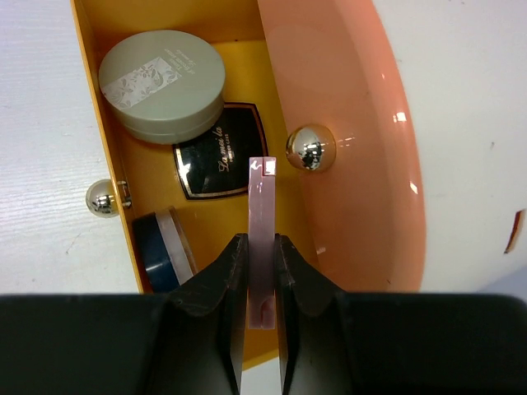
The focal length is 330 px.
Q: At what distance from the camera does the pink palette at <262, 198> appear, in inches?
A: I'd say 5.3 in.
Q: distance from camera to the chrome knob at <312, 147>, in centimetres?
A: Its depth is about 14.2 cm.
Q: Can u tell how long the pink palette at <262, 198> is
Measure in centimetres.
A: Looks like 7.0 cm.
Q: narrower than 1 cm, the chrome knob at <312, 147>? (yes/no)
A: No
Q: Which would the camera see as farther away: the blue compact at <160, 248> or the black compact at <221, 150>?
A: That would be the black compact.
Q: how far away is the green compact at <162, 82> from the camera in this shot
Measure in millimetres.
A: Its depth is about 190 mm.
